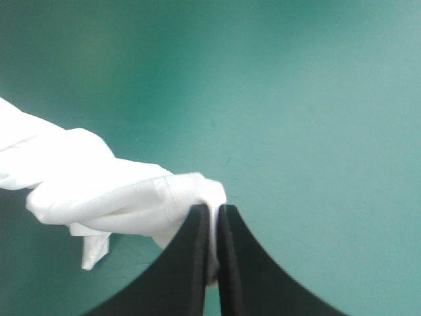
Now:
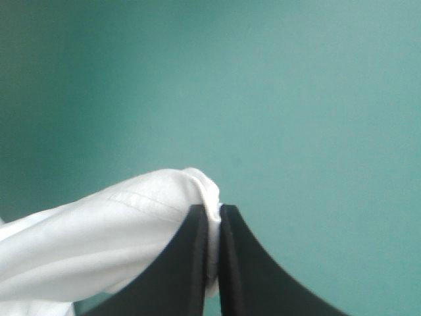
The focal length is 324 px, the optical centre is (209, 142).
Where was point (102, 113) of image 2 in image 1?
[218, 55]
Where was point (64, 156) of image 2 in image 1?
[186, 79]
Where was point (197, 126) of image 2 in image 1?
[289, 77]
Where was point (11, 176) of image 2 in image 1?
[147, 84]
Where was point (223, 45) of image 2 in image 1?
[321, 22]
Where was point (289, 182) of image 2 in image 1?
[358, 133]
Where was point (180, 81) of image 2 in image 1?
[281, 43]
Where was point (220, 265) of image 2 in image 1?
on the gripper
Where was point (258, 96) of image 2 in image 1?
[343, 64]
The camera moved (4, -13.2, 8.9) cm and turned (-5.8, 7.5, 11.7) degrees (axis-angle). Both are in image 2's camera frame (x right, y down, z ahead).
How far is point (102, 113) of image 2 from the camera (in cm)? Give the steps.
In image 1: (218, 55)
Lens distortion: small
With the camera's turn undone = (218, 55) rotated by (5.8, -7.5, -11.7) degrees = (153, 22)
Disparity in y = 22 − 113 = -91 px
Pixels from centre = 22 − 142 = -120 px
Depth = (focal length × move down − pixels from centre × move ahead) / disparity = (324 × (-13.2) − (-120) × 8.9) / (-91) = (-4276.8 − (-1068)) / (-91) = -3208.8 / (-91) = 35.3 cm
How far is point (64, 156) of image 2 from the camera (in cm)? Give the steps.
In image 1: (186, 79)
Lens distortion: small
With the camera's turn undone = (186, 79) rotated by (5.8, -7.5, -11.7) degrees = (125, 53)
Disparity in y = 53 − 156 = -103 px
Pixels from centre = 53 − 142 = -89 px
Depth = (focal length × move down − pixels from centre × move ahead) / disparity = (324 × (-13.2) − (-89) × 8.9) / (-103) = (-4276.8 − (-792.1)) / (-103) = -3484.7 / (-103) = 33.8 cm
